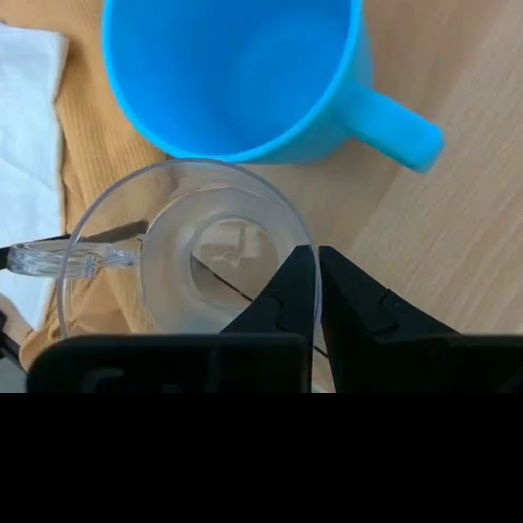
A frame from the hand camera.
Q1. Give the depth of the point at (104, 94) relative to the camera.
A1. It's 26.2 centimetres away.

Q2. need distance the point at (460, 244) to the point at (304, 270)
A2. About 12.3 centimetres.

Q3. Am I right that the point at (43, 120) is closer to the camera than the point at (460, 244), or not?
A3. nope

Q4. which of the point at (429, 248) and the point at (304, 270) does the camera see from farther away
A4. The point at (429, 248), I'd say.

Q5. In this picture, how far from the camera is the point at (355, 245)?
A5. It's 18.9 centimetres away.

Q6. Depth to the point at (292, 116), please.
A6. About 18.7 centimetres from the camera.

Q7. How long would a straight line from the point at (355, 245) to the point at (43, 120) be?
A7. approx 24.6 centimetres

